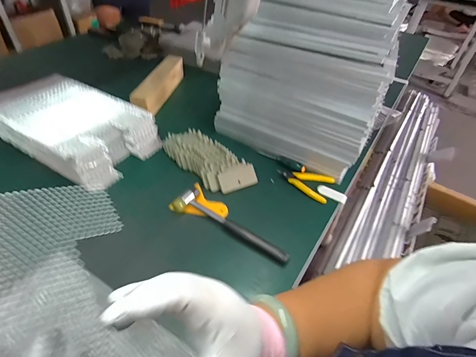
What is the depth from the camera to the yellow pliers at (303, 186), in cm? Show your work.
Edge pixels: (278, 169), (326, 204)
Actual size across the line of sight ≈ 13.1 cm
Size in pixels = √((326 − 278)² + (204 − 169)²) = 59 px
Focal length ≈ 300 px
Depth = focal length × actual size / size in pixels = 300 × 13.1 / 59 = 66.6 cm
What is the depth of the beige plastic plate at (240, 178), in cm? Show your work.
Edge pixels: (218, 183), (255, 171)
Actual size across the line of sight ≈ 8.3 cm
Size in pixels = √((255 − 218)² + (183 − 171)²) = 39 px
Depth = focal length × actual size / size in pixels = 300 × 8.3 / 39 = 63.8 cm
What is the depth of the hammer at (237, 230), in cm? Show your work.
Edge pixels: (174, 199), (289, 257)
Actual size across the line of sight ≈ 24.1 cm
Size in pixels = √((289 − 174)² + (257 − 199)²) = 129 px
Depth = focal length × actual size / size in pixels = 300 × 24.1 / 129 = 56.0 cm
